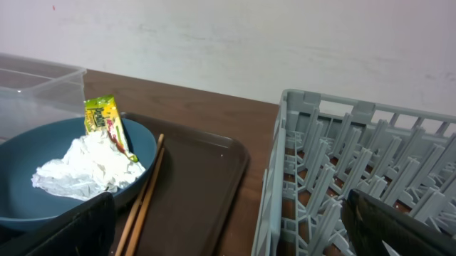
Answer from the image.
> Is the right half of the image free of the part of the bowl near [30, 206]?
yes
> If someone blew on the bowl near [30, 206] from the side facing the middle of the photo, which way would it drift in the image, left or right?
left
